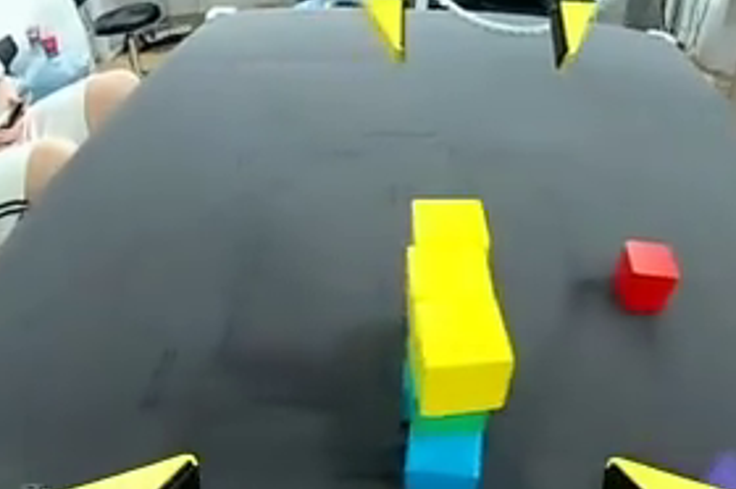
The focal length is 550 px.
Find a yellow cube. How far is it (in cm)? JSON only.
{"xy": [458, 332], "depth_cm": 19.2}
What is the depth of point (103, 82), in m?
1.068
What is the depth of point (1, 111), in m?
1.020
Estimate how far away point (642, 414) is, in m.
0.265
